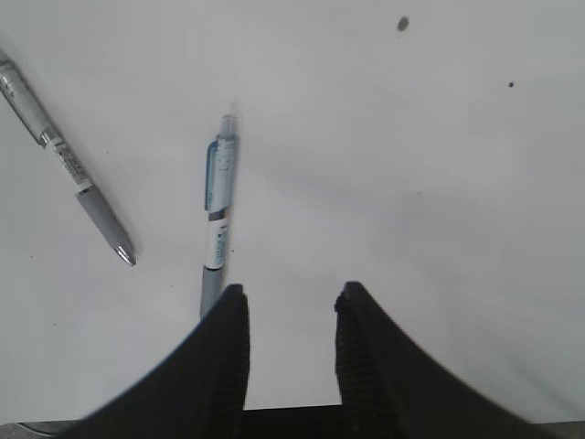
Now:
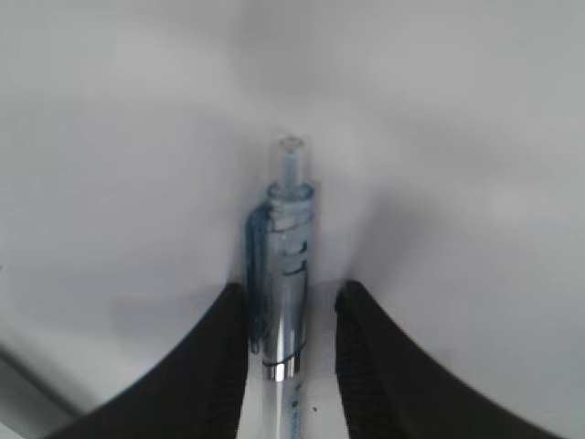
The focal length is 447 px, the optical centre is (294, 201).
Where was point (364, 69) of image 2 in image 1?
[260, 92]
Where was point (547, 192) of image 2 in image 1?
[334, 155]
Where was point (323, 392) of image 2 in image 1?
[236, 242]
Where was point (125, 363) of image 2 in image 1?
[150, 208]
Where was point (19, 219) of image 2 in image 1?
[121, 132]
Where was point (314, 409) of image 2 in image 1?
[232, 250]
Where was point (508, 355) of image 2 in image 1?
[323, 236]
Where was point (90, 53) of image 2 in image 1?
[161, 71]
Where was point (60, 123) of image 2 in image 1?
[145, 96]
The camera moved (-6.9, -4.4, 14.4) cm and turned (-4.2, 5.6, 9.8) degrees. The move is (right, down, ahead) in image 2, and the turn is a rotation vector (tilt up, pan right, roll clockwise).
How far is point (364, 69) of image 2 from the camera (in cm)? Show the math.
Match in image 1: (260, 92)
Lens distortion: small
With the camera's turn undone = (260, 92) rotated by (4.2, -5.6, -9.8) degrees = (193, 66)
Parallax in x = 193 - 364 = -171 px
Pixels from centre = 193 - 294 = -101 px
Depth = (focal length * move right - pixels from centre * move ahead) / parallax = (447 * (-6.9) - (-101) * 14.4) / (-171) = (-3084.3 - (-1454.4)) / (-171) = -1629.9 / (-171) = 9.5 cm
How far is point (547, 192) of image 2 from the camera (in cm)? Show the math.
Match in image 1: (334, 155)
Lens distortion: small
With the camera's turn undone = (334, 155) rotated by (4.2, -5.6, -9.8) degrees = (279, 119)
Parallax in x = 279 - 547 = -268 px
Pixels from centre = 279 - 294 = -15 px
Depth = (focal length * move right - pixels from centre * move ahead) / parallax = (447 * (-6.9) - (-15) * 14.4) / (-268) = (-3084.3 - (-216)) / (-268) = -2868.3 / (-268) = 10.7 cm
